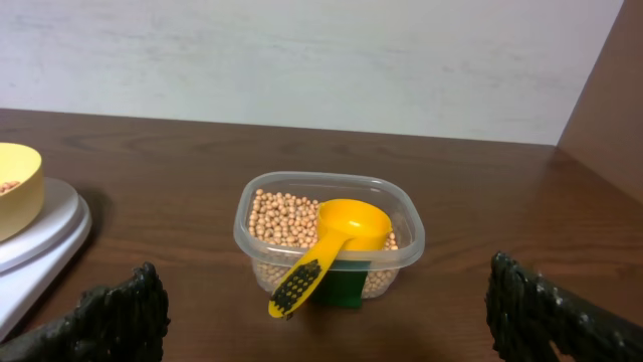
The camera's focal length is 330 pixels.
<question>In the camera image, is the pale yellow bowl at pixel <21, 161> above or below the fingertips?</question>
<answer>Above.</answer>
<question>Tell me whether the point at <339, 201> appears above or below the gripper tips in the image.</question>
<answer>Above.</answer>
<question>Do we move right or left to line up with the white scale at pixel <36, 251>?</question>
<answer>Left.</answer>
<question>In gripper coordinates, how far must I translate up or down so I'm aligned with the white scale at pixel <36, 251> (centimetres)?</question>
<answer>9.5 centimetres down.</answer>
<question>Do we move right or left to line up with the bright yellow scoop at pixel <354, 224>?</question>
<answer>Right.</answer>
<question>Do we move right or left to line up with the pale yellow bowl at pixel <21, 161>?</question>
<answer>Left.</answer>
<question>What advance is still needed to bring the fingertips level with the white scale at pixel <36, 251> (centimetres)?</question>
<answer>Roughly 14.5 centimetres.</answer>
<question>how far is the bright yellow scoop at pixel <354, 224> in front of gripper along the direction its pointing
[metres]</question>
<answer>Roughly 0.180 metres.</answer>
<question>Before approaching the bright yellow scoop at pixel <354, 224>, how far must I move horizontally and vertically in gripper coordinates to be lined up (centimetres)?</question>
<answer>3.1 centimetres to the right / 8.8 centimetres down.</answer>
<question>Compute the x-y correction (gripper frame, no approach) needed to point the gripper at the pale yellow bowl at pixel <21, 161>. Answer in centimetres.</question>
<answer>27.2 centimetres to the left / 3.6 centimetres down.</answer>
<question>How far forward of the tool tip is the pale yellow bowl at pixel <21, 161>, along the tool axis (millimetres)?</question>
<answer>Roughly 201 millimetres.</answer>
